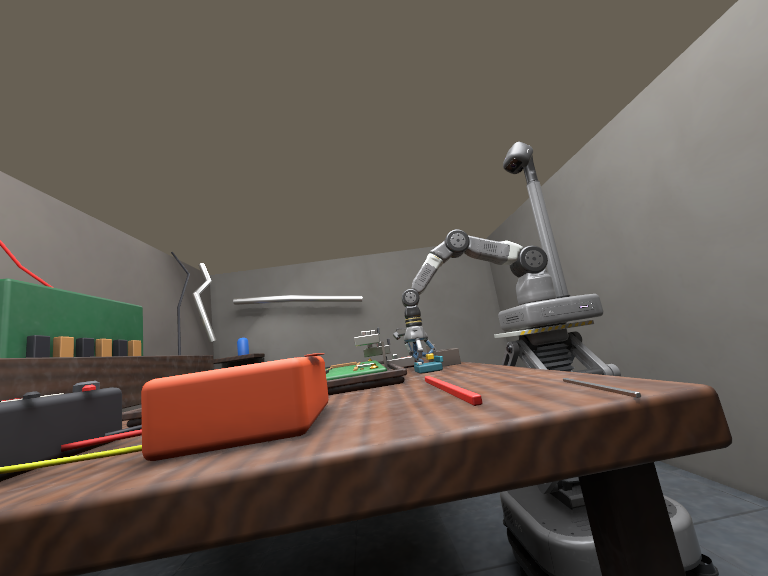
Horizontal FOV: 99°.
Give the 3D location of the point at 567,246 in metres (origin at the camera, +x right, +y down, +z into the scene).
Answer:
(1.289, -0.292, 2.287)

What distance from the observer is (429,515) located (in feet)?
5.180

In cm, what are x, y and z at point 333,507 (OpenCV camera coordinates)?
(-5.0, 21.8, 32.3)

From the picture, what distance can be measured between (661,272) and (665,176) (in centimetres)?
45.8

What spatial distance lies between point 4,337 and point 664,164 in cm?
272.0

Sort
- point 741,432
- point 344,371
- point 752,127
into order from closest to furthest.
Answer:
point 344,371 → point 752,127 → point 741,432

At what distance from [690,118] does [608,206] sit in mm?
556

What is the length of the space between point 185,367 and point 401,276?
2235mm

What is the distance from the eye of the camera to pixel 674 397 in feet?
1.197

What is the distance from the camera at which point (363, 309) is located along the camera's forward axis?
11.307 feet

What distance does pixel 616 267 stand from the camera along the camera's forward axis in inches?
74.24

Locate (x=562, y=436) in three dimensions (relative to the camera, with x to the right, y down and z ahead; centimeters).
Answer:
(19.1, 15.9, 34.8)

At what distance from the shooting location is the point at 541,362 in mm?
1061

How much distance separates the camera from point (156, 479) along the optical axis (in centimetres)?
33.3

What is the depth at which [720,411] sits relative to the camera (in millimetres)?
364

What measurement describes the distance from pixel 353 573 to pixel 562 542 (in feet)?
2.656

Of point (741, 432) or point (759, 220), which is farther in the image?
point (741, 432)

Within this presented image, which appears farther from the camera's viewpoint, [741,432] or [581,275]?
[581,275]

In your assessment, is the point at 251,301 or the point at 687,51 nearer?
the point at 687,51

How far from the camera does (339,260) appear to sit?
353.5 cm

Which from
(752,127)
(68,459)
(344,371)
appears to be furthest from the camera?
(752,127)

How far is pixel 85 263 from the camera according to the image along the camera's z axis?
1.856m
